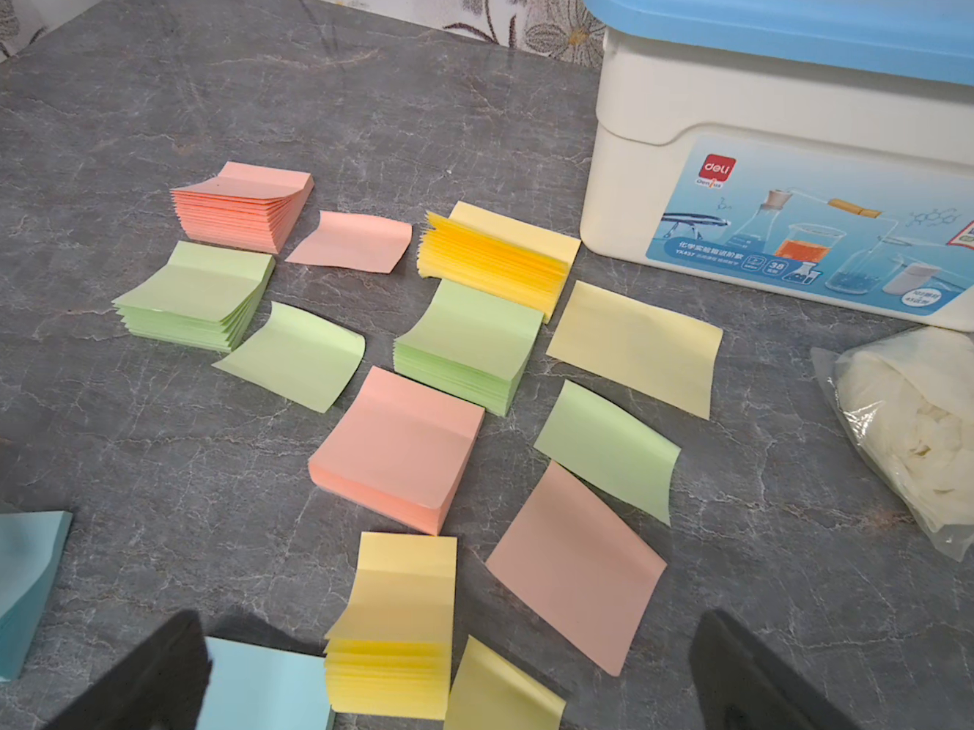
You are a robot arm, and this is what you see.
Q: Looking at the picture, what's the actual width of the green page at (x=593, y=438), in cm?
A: 4.7 centimeters
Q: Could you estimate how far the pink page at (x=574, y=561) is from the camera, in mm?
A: Depth: 266 millimeters.
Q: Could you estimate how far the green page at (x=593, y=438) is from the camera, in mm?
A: Somewhere near 302 millimeters.
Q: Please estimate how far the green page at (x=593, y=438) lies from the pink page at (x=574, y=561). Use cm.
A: I'd say 6.9 centimeters.
